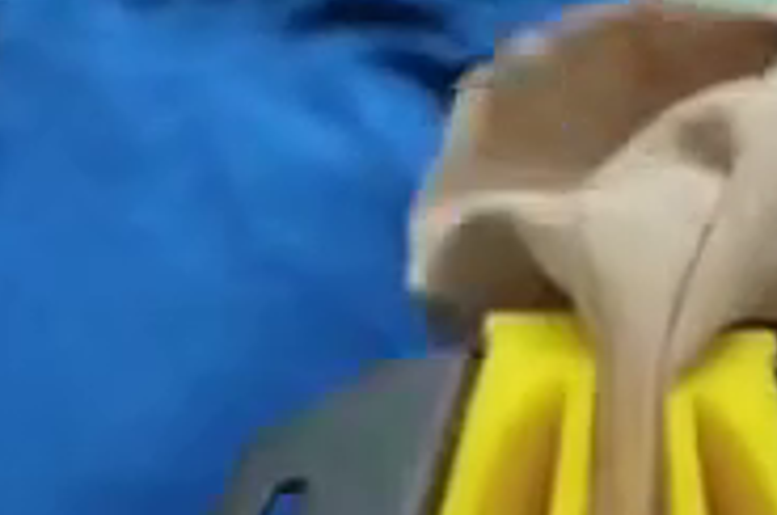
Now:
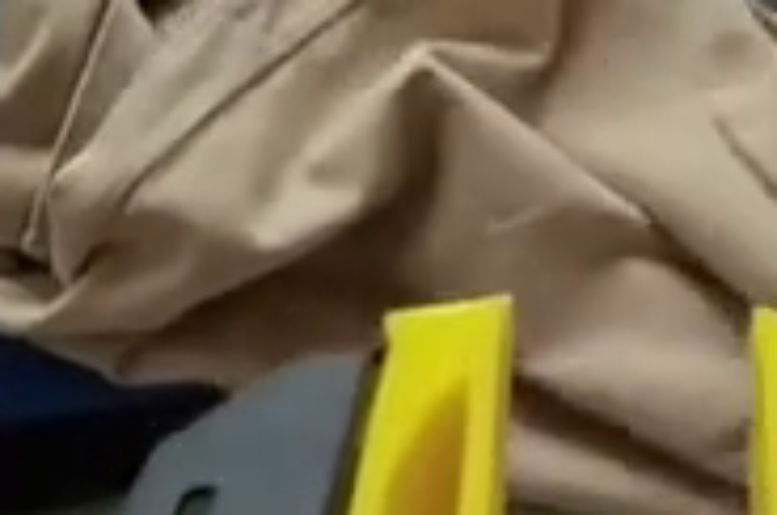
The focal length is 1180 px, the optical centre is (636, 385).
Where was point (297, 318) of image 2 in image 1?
out of view
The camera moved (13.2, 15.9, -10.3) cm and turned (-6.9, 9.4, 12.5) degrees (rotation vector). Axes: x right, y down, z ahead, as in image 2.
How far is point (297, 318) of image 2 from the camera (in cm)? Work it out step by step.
Match in image 1: out of view, so can't triangulate
Depth ≈ 31.1 cm
